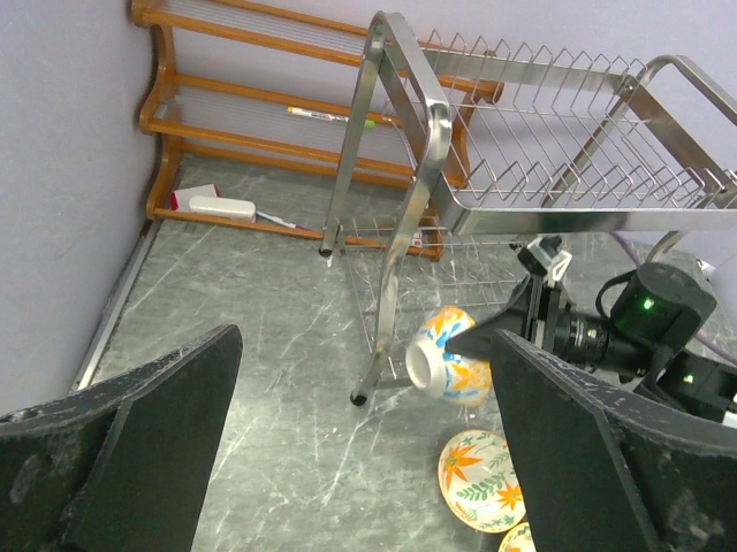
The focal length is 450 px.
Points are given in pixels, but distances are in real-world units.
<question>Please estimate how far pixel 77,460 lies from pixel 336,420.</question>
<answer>Estimated: 57.7 centimeters.</answer>
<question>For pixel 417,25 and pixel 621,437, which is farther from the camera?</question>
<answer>Pixel 417,25, by depth.</answer>
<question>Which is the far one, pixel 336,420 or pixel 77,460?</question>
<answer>It's pixel 336,420.</answer>
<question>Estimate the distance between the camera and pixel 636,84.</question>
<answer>Roughly 59.9 centimeters from the viewpoint.</answer>
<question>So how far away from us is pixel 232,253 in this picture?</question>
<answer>Maybe 72.9 centimeters.</answer>
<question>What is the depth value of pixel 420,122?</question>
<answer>Depth: 40.2 centimeters.</answer>
